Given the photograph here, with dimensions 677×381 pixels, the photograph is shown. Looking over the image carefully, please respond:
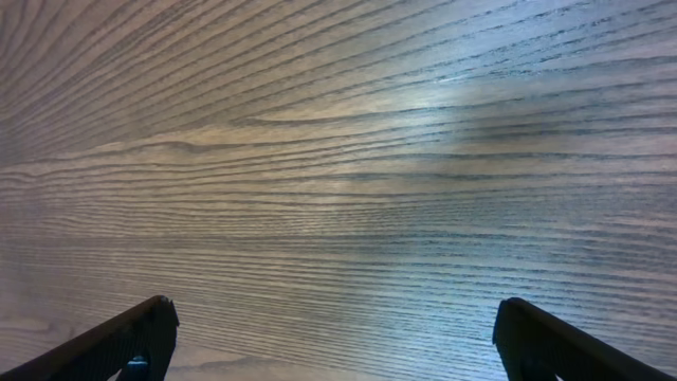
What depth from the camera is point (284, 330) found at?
0.745ft

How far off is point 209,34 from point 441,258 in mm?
183

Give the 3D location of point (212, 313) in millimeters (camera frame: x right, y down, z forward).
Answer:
(-90, 91, 250)

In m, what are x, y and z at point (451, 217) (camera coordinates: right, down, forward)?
(0.057, 0.014, 0.169)

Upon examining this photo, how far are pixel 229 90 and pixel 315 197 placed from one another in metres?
0.083

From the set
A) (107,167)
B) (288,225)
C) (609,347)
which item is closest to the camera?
(609,347)

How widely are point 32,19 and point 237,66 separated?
7.67 inches

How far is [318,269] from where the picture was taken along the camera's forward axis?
206mm

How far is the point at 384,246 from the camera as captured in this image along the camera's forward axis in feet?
0.611

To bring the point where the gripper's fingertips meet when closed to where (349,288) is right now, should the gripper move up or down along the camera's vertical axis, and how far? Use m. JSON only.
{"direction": "down", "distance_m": 0.023}

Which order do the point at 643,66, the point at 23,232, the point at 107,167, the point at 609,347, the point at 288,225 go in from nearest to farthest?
the point at 609,347 → the point at 643,66 → the point at 288,225 → the point at 107,167 → the point at 23,232

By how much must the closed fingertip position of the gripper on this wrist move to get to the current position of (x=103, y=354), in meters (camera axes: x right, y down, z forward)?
(-0.045, -0.003, -0.028)

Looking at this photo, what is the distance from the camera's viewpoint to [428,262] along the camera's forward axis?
17.8 centimetres

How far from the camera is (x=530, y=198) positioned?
0.154 metres

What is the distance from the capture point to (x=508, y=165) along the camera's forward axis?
0.154 meters

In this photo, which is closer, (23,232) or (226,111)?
(226,111)

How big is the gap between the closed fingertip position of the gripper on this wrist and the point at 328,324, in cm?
12.7

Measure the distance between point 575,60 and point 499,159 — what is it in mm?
48

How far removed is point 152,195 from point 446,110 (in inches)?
8.24

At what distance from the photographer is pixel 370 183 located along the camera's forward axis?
0.597ft

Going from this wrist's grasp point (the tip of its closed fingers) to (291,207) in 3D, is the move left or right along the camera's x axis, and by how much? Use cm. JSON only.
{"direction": "left", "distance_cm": 2.6}

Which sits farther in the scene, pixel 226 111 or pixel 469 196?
pixel 226 111

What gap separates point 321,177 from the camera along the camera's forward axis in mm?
192

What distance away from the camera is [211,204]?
0.750 feet

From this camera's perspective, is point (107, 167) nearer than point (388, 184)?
No

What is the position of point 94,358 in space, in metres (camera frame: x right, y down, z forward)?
(-0.046, 0.032, 0.064)
